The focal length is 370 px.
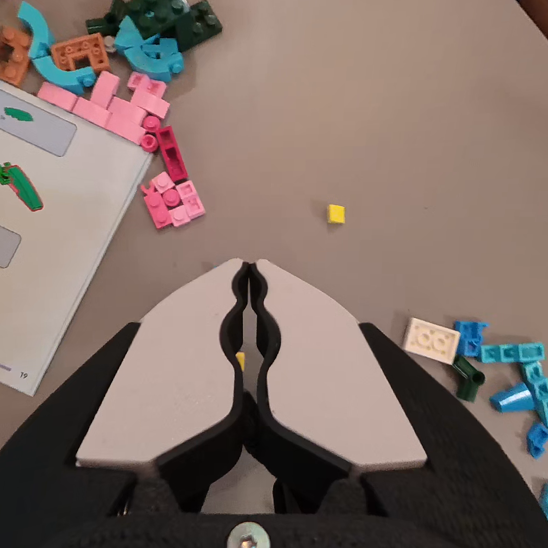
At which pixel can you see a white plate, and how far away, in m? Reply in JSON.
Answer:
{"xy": [431, 340], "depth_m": 0.183}

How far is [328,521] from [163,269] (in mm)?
142

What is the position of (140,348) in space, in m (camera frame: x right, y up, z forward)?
(-0.032, -0.018, 0.085)

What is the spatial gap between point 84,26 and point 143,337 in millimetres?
173

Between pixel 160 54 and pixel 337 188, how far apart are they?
10.5 cm

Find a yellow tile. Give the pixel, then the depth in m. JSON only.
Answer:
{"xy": [335, 214], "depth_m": 0.183}

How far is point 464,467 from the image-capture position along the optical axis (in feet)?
0.210

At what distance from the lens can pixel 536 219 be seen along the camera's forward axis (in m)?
0.201

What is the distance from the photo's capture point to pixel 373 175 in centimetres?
19.2

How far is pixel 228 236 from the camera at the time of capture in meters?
0.180

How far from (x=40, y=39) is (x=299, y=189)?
0.137m

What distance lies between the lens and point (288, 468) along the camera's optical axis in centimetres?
7.1

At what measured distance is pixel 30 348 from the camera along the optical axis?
0.163 meters

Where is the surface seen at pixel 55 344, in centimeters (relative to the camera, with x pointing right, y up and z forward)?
(-10.1, -3.3, 16.5)

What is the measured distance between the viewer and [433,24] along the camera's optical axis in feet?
0.663

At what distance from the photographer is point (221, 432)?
6.8 centimetres
